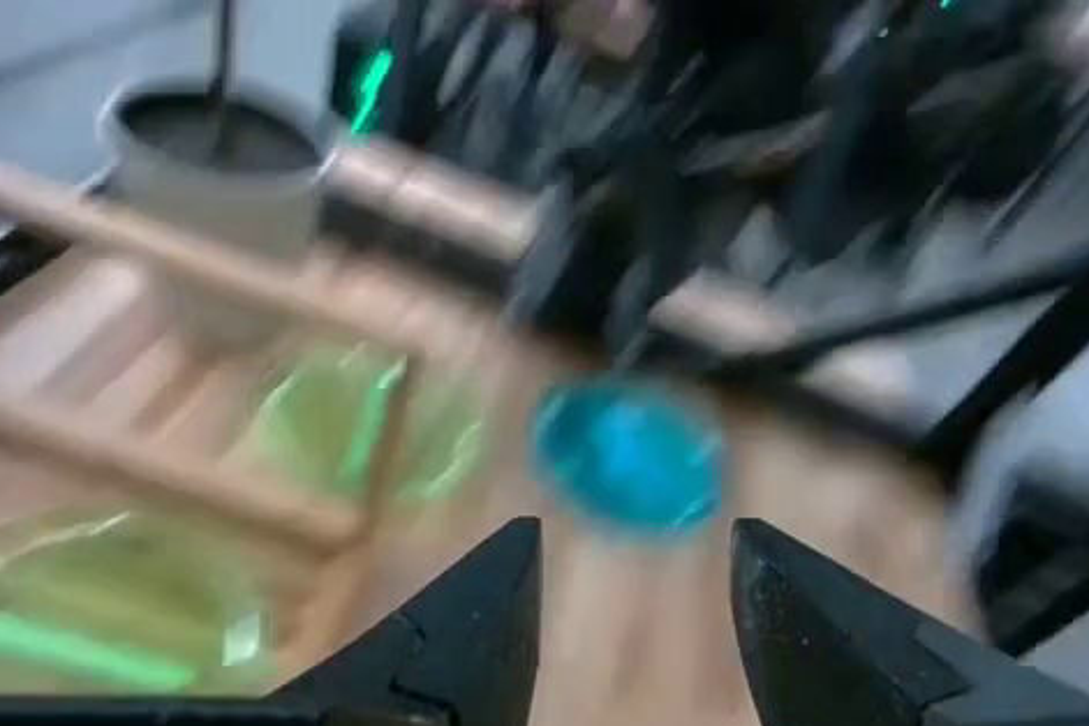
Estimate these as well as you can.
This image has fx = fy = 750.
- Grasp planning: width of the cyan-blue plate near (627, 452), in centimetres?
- 15.7 centimetres.
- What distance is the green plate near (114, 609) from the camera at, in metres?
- 0.368 metres.
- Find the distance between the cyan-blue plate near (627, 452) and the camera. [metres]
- 0.588 metres.
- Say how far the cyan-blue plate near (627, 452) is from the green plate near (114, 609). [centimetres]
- 35.4 centimetres.
